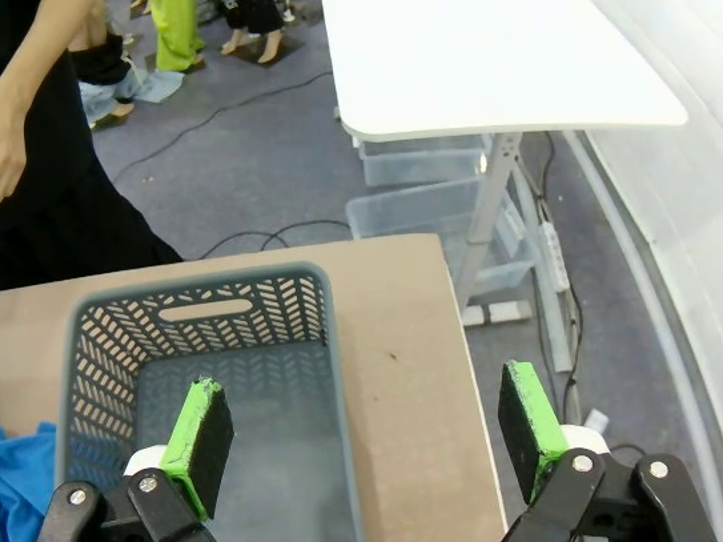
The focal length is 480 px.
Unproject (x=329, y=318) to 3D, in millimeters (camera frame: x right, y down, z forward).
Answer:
(-23, 34, 345)

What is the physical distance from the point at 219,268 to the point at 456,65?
1.608 feet

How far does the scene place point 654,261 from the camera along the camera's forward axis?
1.50 m

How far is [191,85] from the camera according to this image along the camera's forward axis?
2.13 metres

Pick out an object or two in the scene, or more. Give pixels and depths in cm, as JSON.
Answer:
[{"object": "grey basket", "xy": [268, 313], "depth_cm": 42.2}]

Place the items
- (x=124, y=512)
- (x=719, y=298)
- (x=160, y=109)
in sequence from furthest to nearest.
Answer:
1. (x=160, y=109)
2. (x=719, y=298)
3. (x=124, y=512)

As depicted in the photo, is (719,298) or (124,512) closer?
(124,512)

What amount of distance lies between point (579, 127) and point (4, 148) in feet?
2.42

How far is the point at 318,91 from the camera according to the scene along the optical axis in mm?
2075

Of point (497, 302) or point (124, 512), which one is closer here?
point (124, 512)

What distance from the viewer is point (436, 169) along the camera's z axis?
69.22 inches

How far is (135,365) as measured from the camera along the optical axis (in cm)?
44.4

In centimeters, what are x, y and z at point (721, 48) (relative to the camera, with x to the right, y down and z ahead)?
(98.2, -62.0, 96.5)

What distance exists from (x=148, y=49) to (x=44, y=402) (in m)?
2.41

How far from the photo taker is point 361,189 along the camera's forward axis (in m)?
1.76

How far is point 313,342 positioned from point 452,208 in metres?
1.22

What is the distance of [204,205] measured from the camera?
5.719 feet

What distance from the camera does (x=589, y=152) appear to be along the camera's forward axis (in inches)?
71.38
